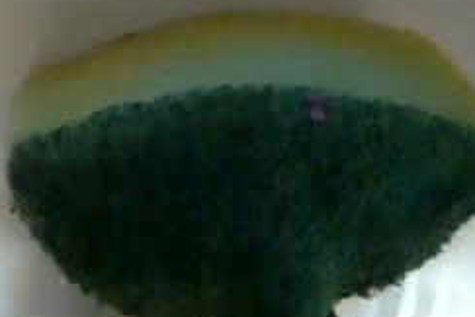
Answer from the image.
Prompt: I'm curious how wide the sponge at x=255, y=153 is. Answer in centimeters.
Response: 5.6

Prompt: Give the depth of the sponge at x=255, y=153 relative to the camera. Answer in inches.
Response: 3.1

